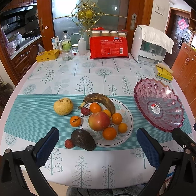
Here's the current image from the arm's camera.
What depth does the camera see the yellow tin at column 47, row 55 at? 0.584 metres
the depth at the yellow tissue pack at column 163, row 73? 0.490 metres
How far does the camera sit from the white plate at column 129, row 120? 0.336 metres
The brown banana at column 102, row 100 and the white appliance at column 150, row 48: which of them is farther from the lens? the white appliance
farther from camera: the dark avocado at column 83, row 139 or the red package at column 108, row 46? the red package
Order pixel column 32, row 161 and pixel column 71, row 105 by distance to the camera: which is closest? pixel column 32, row 161
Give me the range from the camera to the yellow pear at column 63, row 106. 0.300 metres
